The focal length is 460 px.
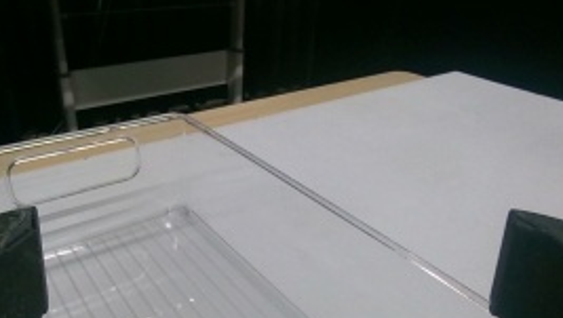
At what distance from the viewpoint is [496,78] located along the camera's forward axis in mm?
840

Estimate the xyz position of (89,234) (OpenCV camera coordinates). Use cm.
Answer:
(-13.7, 5.4, 31.1)

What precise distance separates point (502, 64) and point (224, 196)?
0.642 metres

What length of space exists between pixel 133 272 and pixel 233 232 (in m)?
0.080

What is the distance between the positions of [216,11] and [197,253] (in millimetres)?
2093

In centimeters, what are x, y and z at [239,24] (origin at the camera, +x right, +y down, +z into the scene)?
(-19.3, -59.2, 206.1)

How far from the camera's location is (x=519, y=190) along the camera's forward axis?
16.98 inches

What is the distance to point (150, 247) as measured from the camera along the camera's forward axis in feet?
1.001

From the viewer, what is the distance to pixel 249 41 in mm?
2489

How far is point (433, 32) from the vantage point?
3.129ft

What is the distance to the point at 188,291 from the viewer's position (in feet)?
0.890

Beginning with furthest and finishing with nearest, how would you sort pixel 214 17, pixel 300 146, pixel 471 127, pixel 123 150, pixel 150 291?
pixel 214 17 → pixel 471 127 → pixel 300 146 → pixel 123 150 → pixel 150 291

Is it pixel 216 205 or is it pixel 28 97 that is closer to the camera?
pixel 216 205

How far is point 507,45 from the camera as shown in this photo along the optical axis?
81.9 centimetres

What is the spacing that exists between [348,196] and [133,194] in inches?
7.09

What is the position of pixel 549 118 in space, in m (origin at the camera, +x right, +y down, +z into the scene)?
(0.321, -0.047, 0.599)

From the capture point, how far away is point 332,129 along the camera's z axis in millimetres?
524

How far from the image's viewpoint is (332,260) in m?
0.314

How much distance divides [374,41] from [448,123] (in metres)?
0.591

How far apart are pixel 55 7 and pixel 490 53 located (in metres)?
1.312

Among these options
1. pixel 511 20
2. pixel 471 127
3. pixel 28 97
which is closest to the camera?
pixel 471 127

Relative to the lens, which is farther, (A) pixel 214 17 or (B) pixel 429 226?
(A) pixel 214 17

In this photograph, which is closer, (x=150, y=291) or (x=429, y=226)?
(x=150, y=291)
